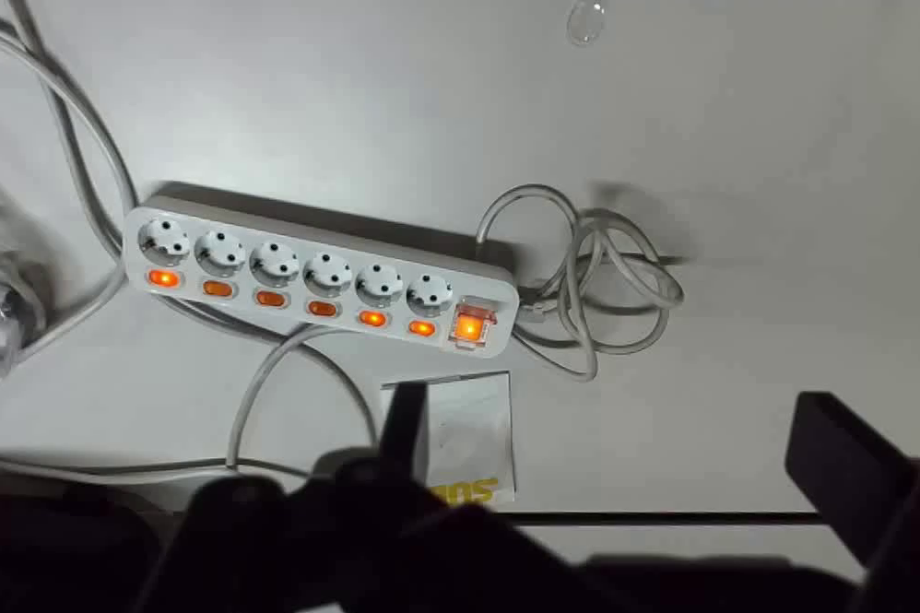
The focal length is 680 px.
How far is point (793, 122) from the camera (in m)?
0.577
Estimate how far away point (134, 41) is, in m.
0.494
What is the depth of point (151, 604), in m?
0.084
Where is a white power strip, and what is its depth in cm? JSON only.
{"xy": [239, 261], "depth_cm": 54.8}
